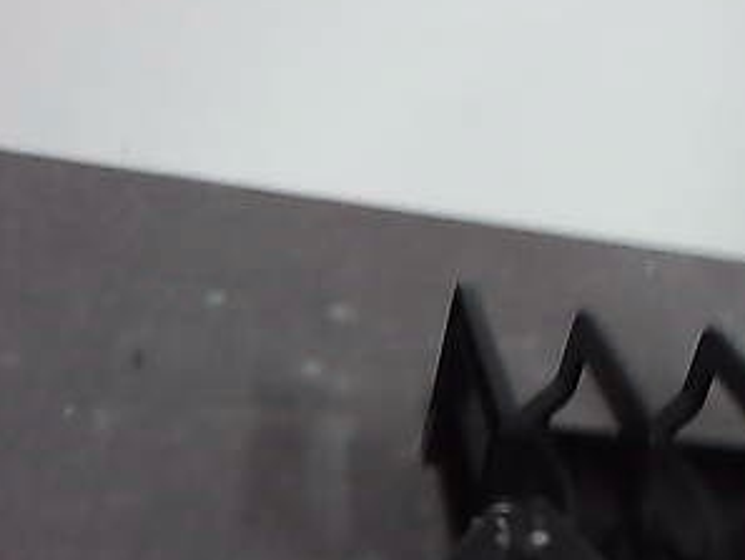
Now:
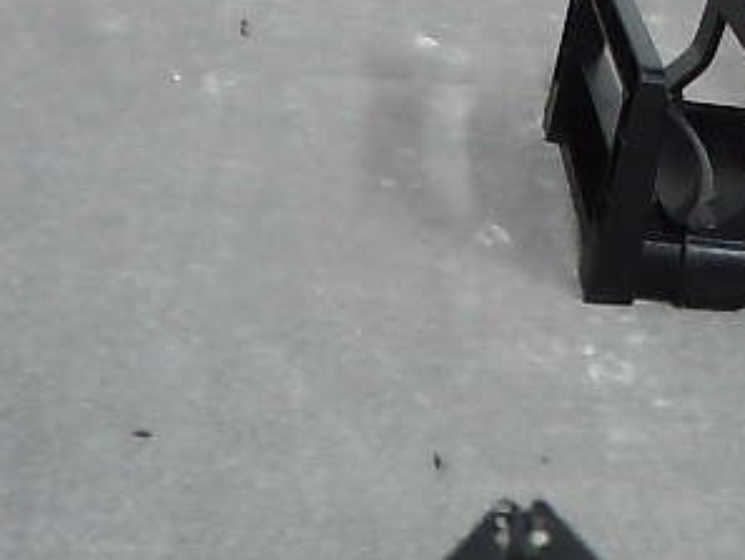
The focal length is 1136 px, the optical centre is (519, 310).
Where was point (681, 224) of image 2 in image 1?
hidden
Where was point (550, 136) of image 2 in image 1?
[427, 458]
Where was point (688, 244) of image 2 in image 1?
out of view
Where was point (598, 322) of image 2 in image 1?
out of view
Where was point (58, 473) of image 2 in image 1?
out of view
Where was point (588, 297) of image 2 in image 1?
out of view
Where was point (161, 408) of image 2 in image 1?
out of view
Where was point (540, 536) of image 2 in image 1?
on the gripper
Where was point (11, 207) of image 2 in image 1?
out of view
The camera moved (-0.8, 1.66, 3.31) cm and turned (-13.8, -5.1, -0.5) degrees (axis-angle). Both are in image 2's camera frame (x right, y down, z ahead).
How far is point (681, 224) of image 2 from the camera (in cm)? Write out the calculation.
Match in image 1: hidden, so can't triangulate
Depth ≈ 37.0 cm
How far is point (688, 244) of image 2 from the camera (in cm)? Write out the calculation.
Match in image 1: out of view, so can't triangulate
Depth ≈ 36.6 cm
